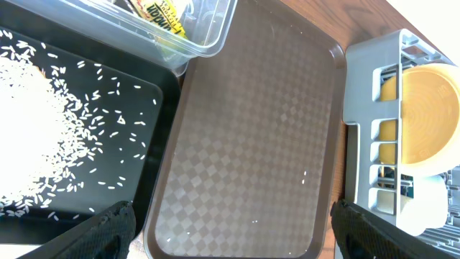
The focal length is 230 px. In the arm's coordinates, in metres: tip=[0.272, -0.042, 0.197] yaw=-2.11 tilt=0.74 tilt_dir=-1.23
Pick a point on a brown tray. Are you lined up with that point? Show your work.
Brown tray: at (240, 207)
Going straight down, the gripper lands at: (141, 171)
Error right in the image ≈ 0.136 m
Error up in the image ≈ -0.055 m
Image right, in the arm's axes = (cos(yaw), sin(yaw)) = (cos(-2.11), sin(-2.11)) = (-0.513, -0.858)
Image up, in the arm's axes = (-sin(yaw), cos(yaw)) = (0.858, -0.513)
Move = error right × image right + error up × image up = 0.136 × (-0.513, -0.858) + (-0.055) × (0.858, -0.513) = (-0.117, -0.088) m
New position = tip + move = (0.272, -0.042) + (-0.117, -0.088) = (0.155, -0.130) m
Length of the move = √((-0.117)² + (-0.088)²) = 0.146 m
Lined up (within 0.02 m)? 0.146 ≥ 0.02, so no
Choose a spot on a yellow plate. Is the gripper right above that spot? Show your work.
Yellow plate: at (430, 106)
Going straight down, the gripper lands at: (141, 171)
Error right in the image ≈ 0.392 m
Error up in the image ≈ 0.097 m
Image right, in the arm's axes = (cos(yaw), sin(yaw)) = (cos(-2.11), sin(-2.11)) = (-0.513, -0.858)
Image up, in the arm's axes = (-sin(yaw), cos(yaw)) = (0.858, -0.513)
Move = error right × image right + error up × image up = 0.392 × (-0.513, -0.858) + 0.097 × (0.858, -0.513) = (-0.118, -0.386) m
New position = tip + move = (0.272, -0.042) + (-0.118, -0.386) = (0.154, -0.428) m
Length of the move = √((-0.118)² + (-0.386)²) = 0.404 m
Lined up (within 0.02 m)? 0.404 ≥ 0.02, so no
